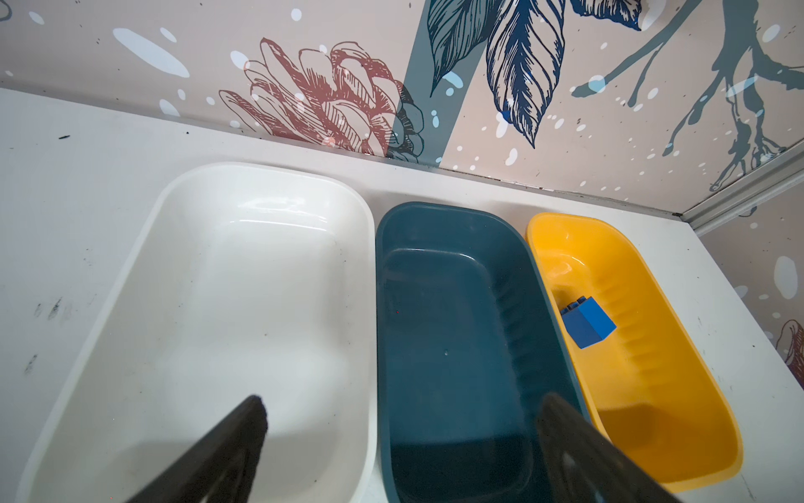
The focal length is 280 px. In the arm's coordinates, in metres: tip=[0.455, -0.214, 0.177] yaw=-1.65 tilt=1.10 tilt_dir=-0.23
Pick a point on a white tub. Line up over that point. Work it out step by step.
White tub: pixel (208, 305)
Spot straight below the gripper: (339, 437)
Offset right in the image: about -0.120 m
Offset up in the image: about 0.088 m
Image right, in the arm's axes = (cos(yaw), sin(yaw)) = (cos(-1.65), sin(-1.65)) = (-0.079, -0.997)
Image up, in the arm's axes = (-sin(yaw), cos(yaw)) = (0.997, -0.079)
Move = offset right * image right + offset up * image up = -0.120 * (-0.079, -0.997) + 0.088 * (0.997, -0.079) = (0.097, 0.113) m
Goal = tip + move = (0.455, -0.214) + (0.097, 0.113) = (0.552, -0.101) m
Distance to move = sqrt(0.097^2 + 0.113^2) = 0.149 m
Already lined up (within 0.02 m)? 0.149 >= 0.02, so no
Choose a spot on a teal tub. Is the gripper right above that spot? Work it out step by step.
Teal tub: pixel (444, 340)
Spot straight below the gripper: (339, 437)
Offset right in the image: about 0.093 m
Offset up in the image: about 0.078 m
Image right, in the arm's axes = (cos(yaw), sin(yaw)) = (cos(-1.65), sin(-1.65)) = (-0.079, -0.997)
Image up, in the arm's axes = (-sin(yaw), cos(yaw)) = (0.997, -0.079)
Move = offset right * image right + offset up * image up = 0.093 * (-0.079, -0.997) + 0.078 * (0.997, -0.079) = (0.070, -0.099) m
Goal = tip + move = (0.455, -0.214) + (0.070, -0.099) = (0.525, -0.313) m
Distance to move = sqrt(0.070^2 + (-0.099)^2) = 0.121 m
Lined up (within 0.02 m)? 0.121 >= 0.02, so no
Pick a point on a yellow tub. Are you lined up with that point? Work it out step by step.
Yellow tub: pixel (652, 370)
Spot straight below the gripper: (339, 437)
Offset right in the image: about 0.337 m
Offset up in the image: about 0.061 m
Image right, in the arm's axes = (cos(yaw), sin(yaw)) = (cos(-1.65), sin(-1.65)) = (-0.079, -0.997)
Image up, in the arm's axes = (-sin(yaw), cos(yaw)) = (0.997, -0.079)
Move = offset right * image right + offset up * image up = 0.337 * (-0.079, -0.997) + 0.061 * (0.997, -0.079) = (0.034, -0.341) m
Goal = tip + move = (0.455, -0.214) + (0.034, -0.341) = (0.489, -0.555) m
Distance to move = sqrt(0.034^2 + (-0.341)^2) = 0.343 m
Lined up (within 0.02 m)? 0.343 >= 0.02, so no
